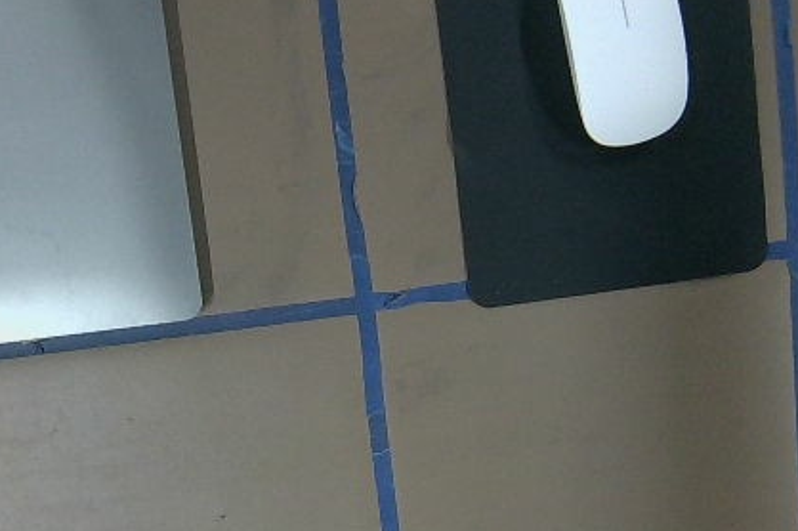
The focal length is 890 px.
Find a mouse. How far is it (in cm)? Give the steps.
Location: (621, 16)
Endpoints: (565, 42), (681, 21)
Size in the image = √((681 − 565)² + (42 − 21)²) = 118 px
True size ≈ 6.0 cm
Depth = focal length × true size / size in the image = 890 × 6.0 / 118 = 45.3 cm
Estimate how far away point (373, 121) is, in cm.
47.6
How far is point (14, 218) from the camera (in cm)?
47.8
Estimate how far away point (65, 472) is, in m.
0.50
